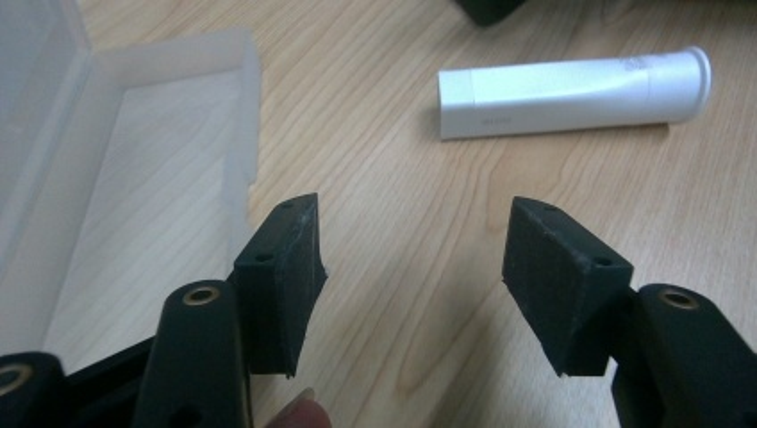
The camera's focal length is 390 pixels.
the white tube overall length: 0.09 metres
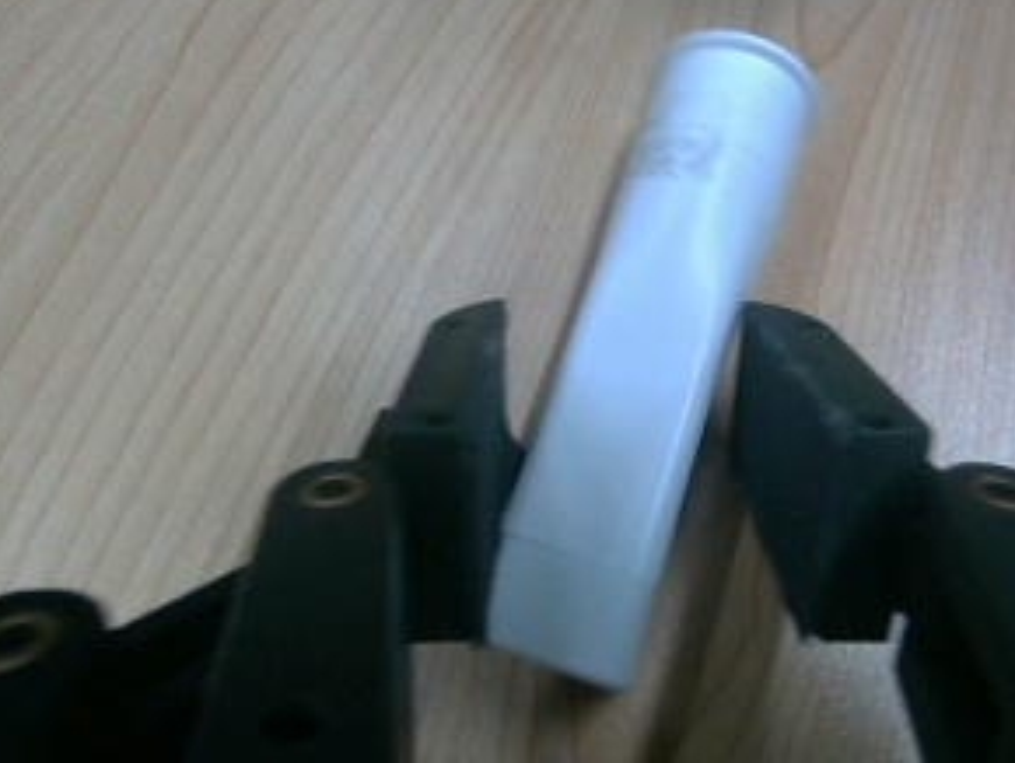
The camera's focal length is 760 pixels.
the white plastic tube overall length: 0.09 metres
